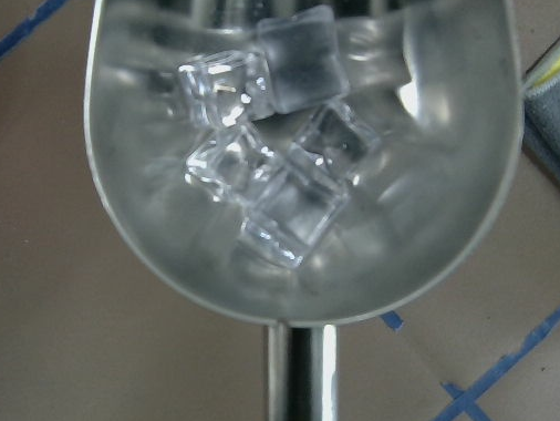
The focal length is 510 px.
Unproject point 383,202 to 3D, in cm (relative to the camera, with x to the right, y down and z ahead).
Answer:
(2.6, -0.2, 13.1)

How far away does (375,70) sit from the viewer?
148 millimetres

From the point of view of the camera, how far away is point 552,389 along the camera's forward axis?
37.9 centimetres

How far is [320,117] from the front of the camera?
14.3 centimetres

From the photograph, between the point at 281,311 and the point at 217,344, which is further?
the point at 217,344

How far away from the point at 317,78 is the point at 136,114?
0.167ft

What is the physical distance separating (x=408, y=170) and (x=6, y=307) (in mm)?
310

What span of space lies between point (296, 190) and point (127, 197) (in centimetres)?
4.3

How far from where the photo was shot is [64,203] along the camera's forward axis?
13.33 inches

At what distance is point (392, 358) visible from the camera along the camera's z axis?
36.7cm

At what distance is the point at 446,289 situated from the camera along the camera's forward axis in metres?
0.37

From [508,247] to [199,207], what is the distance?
0.992 ft

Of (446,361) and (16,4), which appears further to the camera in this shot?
(446,361)

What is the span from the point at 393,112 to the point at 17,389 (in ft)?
1.07

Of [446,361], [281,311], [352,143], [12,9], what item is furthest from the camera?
[446,361]

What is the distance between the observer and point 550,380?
37.8 centimetres

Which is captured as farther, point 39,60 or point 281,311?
point 39,60

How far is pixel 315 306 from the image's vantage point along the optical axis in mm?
115

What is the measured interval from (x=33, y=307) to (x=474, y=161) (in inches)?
12.28

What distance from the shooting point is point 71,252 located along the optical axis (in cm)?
34.1

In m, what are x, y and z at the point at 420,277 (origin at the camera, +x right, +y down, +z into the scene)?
(0.032, 0.015, 0.118)

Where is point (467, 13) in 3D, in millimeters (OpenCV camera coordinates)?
(51, -54, 142)

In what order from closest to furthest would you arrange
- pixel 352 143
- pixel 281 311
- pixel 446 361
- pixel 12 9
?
pixel 281 311, pixel 352 143, pixel 12 9, pixel 446 361
